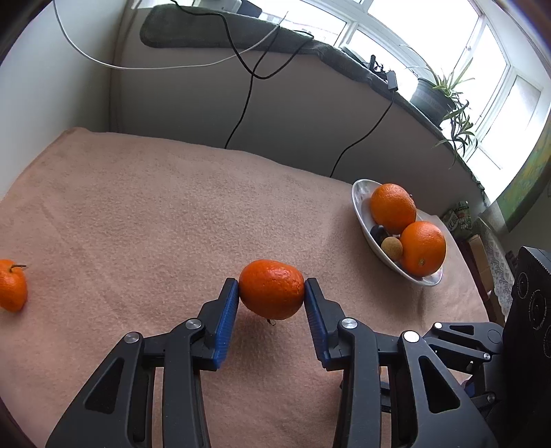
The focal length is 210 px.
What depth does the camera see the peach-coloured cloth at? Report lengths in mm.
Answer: 170
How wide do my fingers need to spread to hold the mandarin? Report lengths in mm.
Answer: 39
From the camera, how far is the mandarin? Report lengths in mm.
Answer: 107
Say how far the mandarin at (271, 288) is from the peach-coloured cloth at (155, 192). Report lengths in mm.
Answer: 139
